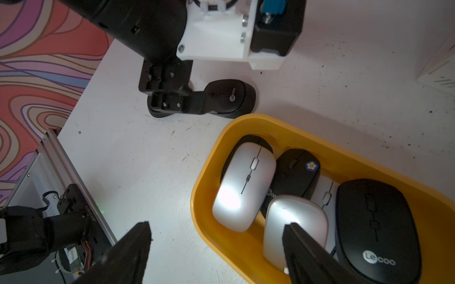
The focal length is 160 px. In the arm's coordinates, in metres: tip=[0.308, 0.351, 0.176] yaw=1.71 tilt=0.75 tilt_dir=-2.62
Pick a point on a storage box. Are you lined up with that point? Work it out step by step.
Storage box: pixel (196, 208)
Going straight down, the gripper lands at: (249, 206)
Gap right in the image: about -0.068 m
Gap up in the image: about -0.006 m
Image right, in the arm's axes = (cos(yaw), sin(yaw)) = (cos(1.71), sin(1.71)) = (-0.139, 0.990)
Image up, in the arm's axes = (-sin(yaw), cos(yaw)) = (-0.990, -0.139)
Move = gap right * image right + gap up * image up = -0.068 * (-0.139, 0.990) + (-0.006) * (-0.990, -0.139) = (0.015, -0.066) m
New position = tip + move = (0.308, 0.351) + (0.015, -0.066) = (0.323, 0.285) m
Length of the move = sqrt(0.015^2 + (-0.066)^2) = 0.068 m
Lined up (within 0.02 m)? 0.068 >= 0.02, so no
